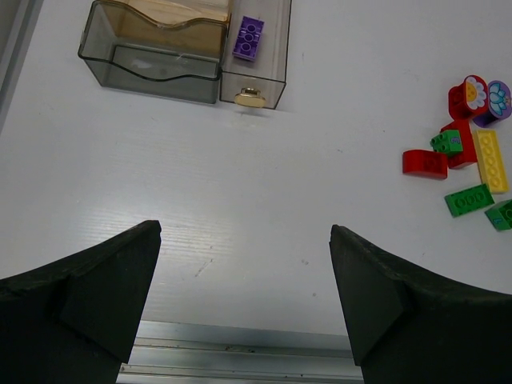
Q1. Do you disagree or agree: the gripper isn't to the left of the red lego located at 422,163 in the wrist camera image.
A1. disagree

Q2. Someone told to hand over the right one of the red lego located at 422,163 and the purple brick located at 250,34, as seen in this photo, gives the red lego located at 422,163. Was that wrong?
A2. no

